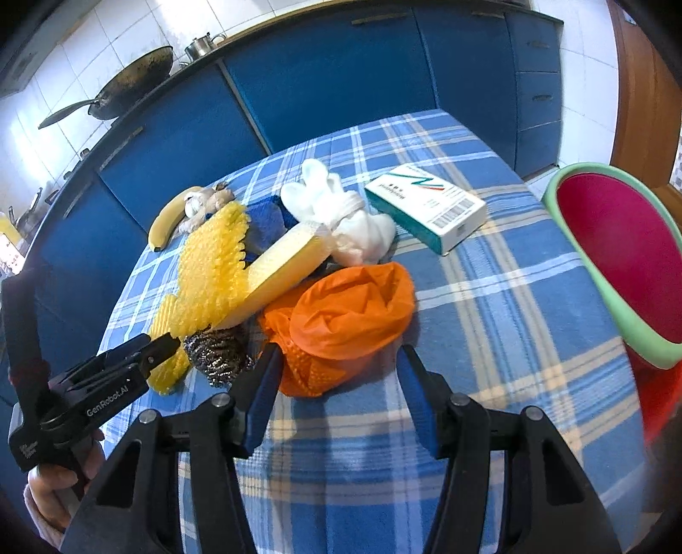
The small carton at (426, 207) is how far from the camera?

0.17m

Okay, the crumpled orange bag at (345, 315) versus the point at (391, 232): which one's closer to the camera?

the crumpled orange bag at (345, 315)

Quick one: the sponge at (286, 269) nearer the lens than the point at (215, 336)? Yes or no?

yes

